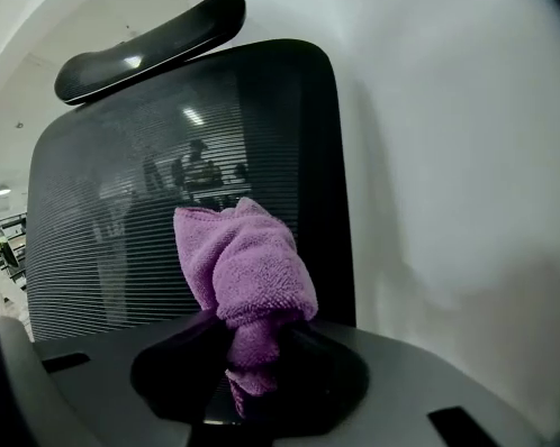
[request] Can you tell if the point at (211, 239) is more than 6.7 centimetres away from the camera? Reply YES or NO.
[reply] YES
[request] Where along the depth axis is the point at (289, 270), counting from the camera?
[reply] 8.4 centimetres
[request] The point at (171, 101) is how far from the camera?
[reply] 17.6 centimetres
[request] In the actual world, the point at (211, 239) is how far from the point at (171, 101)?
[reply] 22.3 centimetres
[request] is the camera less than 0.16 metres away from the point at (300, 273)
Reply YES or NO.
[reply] YES
